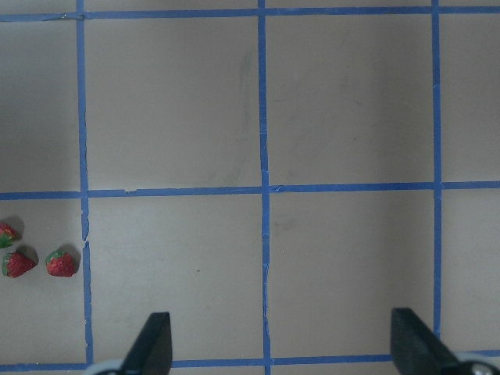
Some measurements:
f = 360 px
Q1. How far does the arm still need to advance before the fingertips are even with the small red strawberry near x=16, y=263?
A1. 297 millimeters

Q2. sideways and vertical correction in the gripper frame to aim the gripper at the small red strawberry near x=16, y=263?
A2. Left 318 millimeters, down 71 millimeters

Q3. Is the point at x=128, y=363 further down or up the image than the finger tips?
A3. Down

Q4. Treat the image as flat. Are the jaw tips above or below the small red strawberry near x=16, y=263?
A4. Below

